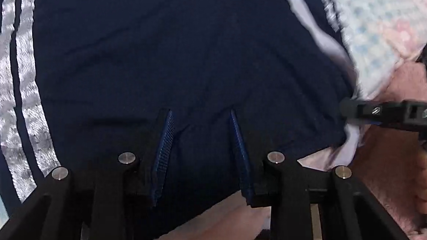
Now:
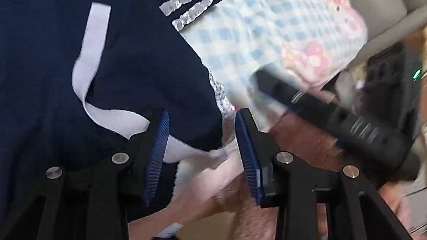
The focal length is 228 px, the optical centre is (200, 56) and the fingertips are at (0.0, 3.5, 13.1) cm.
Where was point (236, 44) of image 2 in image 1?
[347, 20]
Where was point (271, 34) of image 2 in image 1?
[368, 13]
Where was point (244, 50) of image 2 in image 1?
[353, 26]
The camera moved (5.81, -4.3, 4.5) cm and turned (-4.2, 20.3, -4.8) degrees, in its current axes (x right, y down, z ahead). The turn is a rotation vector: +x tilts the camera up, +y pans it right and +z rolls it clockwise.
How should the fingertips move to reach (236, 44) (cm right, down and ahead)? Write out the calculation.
In image 1: (347, 20)
Lens distortion: too large to triangulate
Depth ~ 25.9 cm
Right of the camera = (x - centre x) * depth / focal length = (236 - 200) * 25.9 / 228 = 4.1 cm
Down from the camera = (y - centre y) * depth / focal length = (44 - 56) * 25.9 / 228 = -1.4 cm
From the fingertips = (right, down, depth) - fingertips = (4.1, -1.4, 25.9) - (0.0, 3.5, 13.1) = (4.1, -4.9, 12.8) cm
Between the fingers? no
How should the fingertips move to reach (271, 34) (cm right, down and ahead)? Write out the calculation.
In image 1: (368, 13)
Lens distortion: too large to triangulate
Depth ~ 31.9 cm
Right of the camera ~ 10.4 cm
Down from the camera ~ -3.3 cm
From the fingertips = (right, down, depth) - fingertips = (10.4, -3.3, 31.9) - (0.0, 3.5, 13.1) = (10.4, -6.8, 18.8) cm
Between the fingers? no
